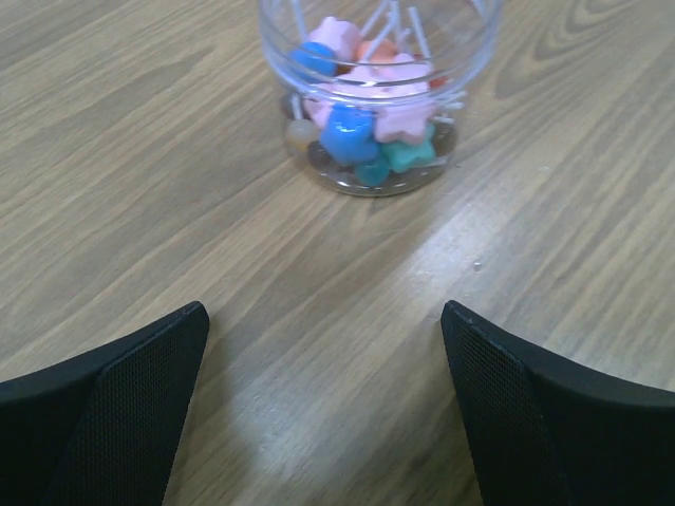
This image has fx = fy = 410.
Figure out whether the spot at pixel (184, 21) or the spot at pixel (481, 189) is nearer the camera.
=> spot at pixel (481, 189)
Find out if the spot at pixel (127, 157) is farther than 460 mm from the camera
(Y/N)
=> N
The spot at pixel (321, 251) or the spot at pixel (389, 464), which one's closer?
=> spot at pixel (389, 464)
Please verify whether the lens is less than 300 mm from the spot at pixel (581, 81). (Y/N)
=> Y
